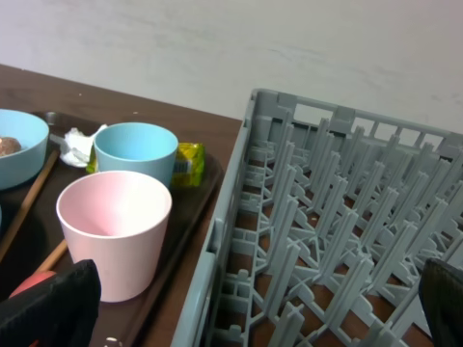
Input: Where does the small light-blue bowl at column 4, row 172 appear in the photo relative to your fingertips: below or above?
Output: In the photo, the small light-blue bowl at column 4, row 172 is above the fingertips.
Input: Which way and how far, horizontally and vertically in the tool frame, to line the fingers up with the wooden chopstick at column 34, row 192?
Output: The alignment correction needed for the wooden chopstick at column 34, row 192 in the end effector's frame is 23.8 cm to the left and 8.2 cm down.
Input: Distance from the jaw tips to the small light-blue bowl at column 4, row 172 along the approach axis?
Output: 20.8 cm along the approach axis.
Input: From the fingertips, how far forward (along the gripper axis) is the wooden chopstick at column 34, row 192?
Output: Something like 21.2 cm.
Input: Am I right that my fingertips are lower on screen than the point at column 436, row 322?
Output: No.
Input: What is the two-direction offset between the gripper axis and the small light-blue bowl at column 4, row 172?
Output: You'd move 25.9 cm to the left and 5.8 cm down.
